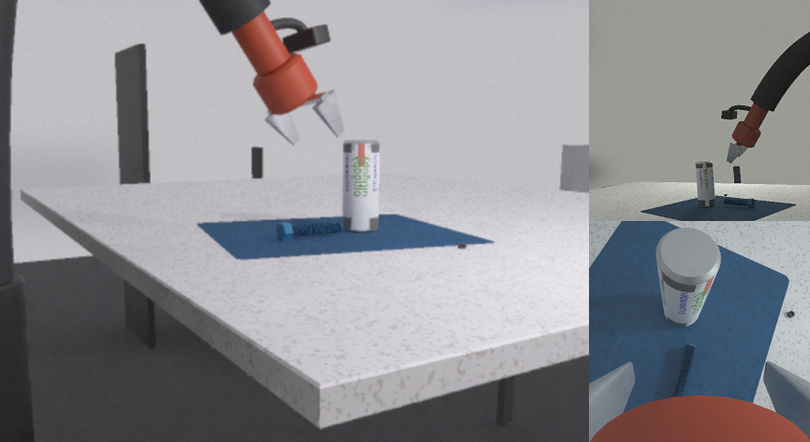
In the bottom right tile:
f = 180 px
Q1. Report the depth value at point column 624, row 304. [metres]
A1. 0.259 m

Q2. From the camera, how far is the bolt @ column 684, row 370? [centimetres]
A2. 23.2 cm

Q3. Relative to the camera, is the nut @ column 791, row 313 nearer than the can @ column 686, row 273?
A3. No

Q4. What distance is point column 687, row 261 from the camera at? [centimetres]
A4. 13.8 cm

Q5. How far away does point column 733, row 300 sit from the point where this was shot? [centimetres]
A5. 28.6 cm

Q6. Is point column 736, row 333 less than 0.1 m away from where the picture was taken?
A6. No

